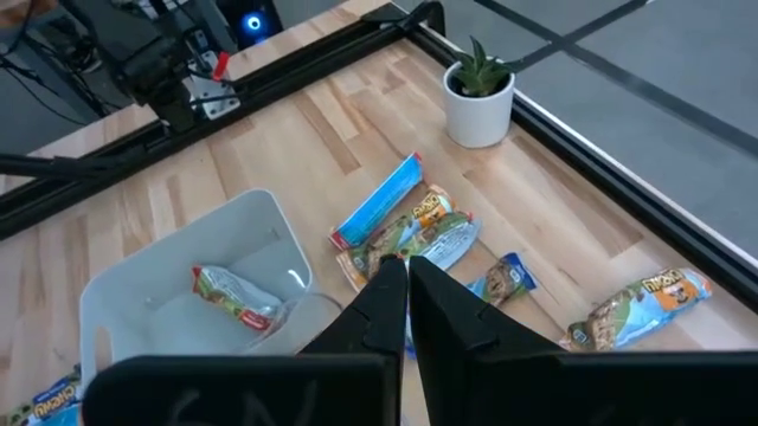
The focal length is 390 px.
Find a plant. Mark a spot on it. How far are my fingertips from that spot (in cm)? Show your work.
Where the fingertips would meet: at (414, 276), depth ≈ 10.9 cm
Plant: at (482, 71), depth ≈ 40.3 cm
Ahead = object depth − fingertip depth = 40.3 − 10.9 = 29.4 cm
Right of the fingertips ≈ 10.1 cm
Down from the fingertips ≈ -16.4 cm
Distance = √(ahead² + right² + down²) = √(29.4² + 10.1² + (-16.4)²) = 35.1 cm
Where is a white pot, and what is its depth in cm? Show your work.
Location: (477, 114)
Edge pixels: (446, 102), (511, 110)
Span in the image = √((511 − 446)² + (110 − 102)²) = 65 px
Actual span ≈ 7.2 cm
Depth = focal length × actual span / span in the image = 390 × 7.2 / 65 = 43.2 cm
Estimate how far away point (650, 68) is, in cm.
164.5
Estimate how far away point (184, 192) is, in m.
0.514
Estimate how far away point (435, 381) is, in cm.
8.0
